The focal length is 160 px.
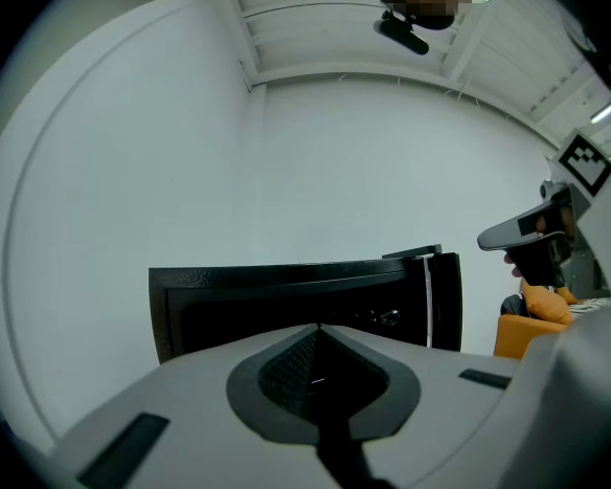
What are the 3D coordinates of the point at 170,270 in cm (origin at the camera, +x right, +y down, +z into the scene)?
(-11.3, 2.1, 10.9)

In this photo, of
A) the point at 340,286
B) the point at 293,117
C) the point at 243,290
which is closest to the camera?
the point at 243,290

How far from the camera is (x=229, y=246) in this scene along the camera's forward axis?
2.769ft

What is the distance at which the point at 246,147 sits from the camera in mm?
983

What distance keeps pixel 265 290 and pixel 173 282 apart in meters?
0.081

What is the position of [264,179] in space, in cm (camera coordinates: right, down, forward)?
(-27.0, -42.0, 96.9)

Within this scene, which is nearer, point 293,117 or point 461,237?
point 461,237

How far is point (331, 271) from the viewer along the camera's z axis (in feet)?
0.523

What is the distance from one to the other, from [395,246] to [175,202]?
107.6 centimetres

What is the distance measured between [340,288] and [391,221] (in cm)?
85.2

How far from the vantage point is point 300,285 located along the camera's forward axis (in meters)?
0.150

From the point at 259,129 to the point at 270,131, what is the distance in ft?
0.261

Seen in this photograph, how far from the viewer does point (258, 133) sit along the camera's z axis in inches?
39.29

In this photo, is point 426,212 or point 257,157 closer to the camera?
point 426,212

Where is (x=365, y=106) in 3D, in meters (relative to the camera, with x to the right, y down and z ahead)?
(0.461, -1.099, 0.962)

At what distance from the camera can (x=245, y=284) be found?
0.138 m

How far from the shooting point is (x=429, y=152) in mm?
855

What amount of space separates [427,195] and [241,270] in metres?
1.141

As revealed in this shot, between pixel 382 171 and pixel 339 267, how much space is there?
987mm

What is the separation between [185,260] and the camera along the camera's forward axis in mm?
531

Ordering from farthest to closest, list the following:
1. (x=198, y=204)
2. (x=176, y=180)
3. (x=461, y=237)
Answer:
(x=461, y=237)
(x=198, y=204)
(x=176, y=180)

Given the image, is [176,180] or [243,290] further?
[176,180]

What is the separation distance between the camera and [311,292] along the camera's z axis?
15.0 centimetres
